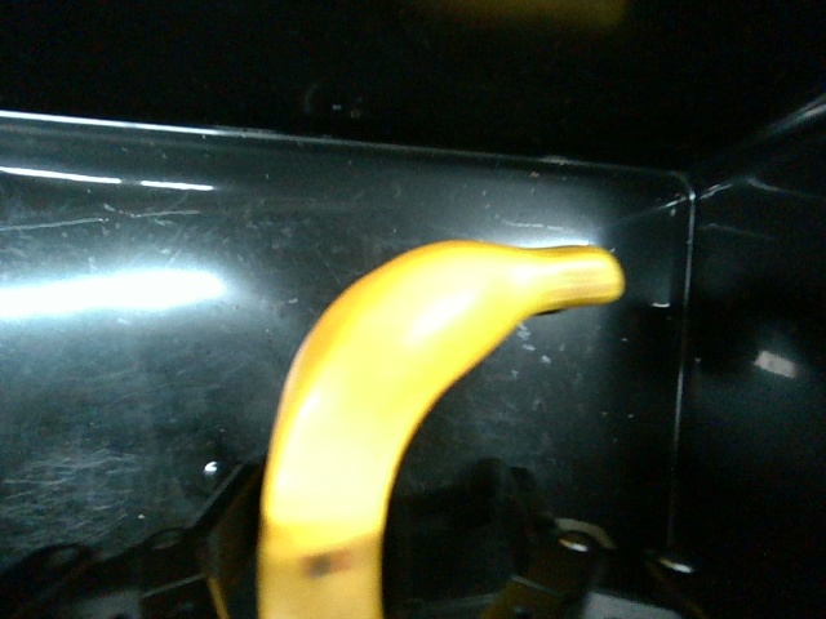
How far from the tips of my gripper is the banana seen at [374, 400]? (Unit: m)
0.060 m.
